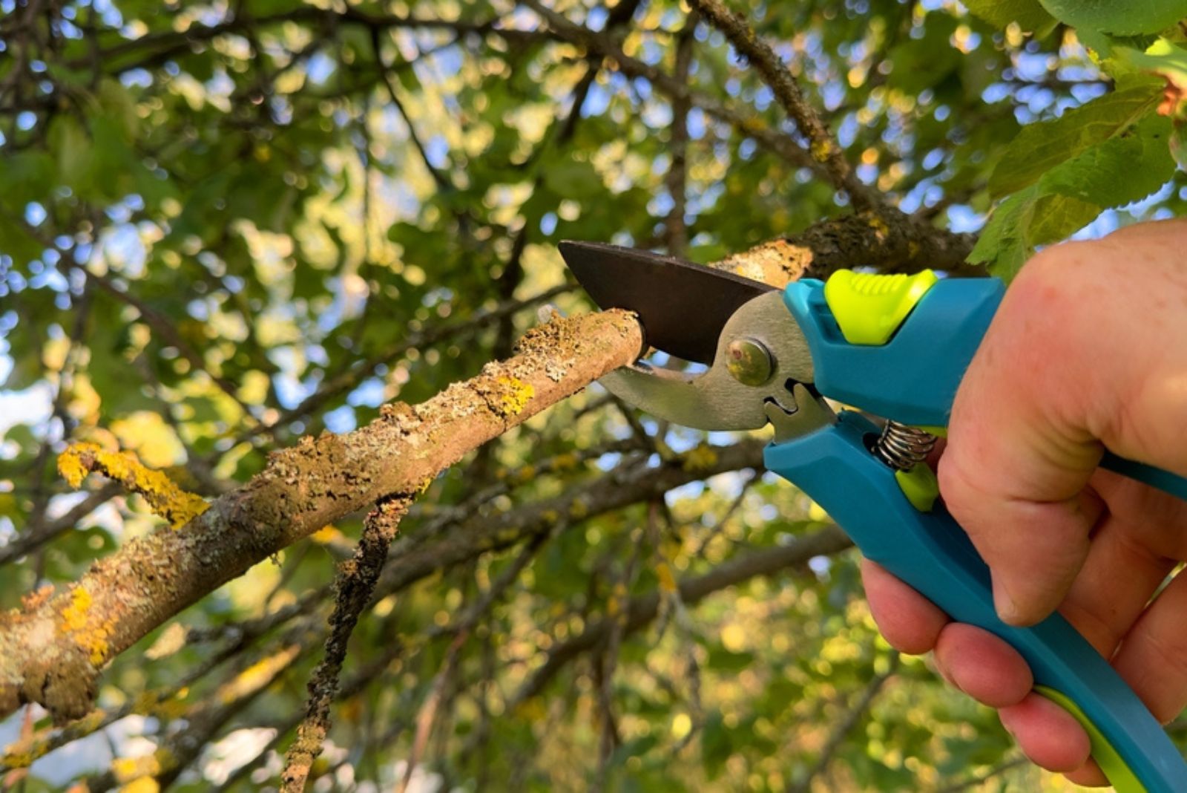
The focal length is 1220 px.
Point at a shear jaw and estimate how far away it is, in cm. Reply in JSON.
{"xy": [736, 379], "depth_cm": 36.8}
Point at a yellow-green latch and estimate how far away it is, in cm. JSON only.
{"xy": [874, 301], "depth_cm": 32.3}
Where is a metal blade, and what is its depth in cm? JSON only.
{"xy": [664, 293], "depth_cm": 35.8}
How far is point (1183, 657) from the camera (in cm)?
39.4
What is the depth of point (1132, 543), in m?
0.404
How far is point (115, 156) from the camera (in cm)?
55.0
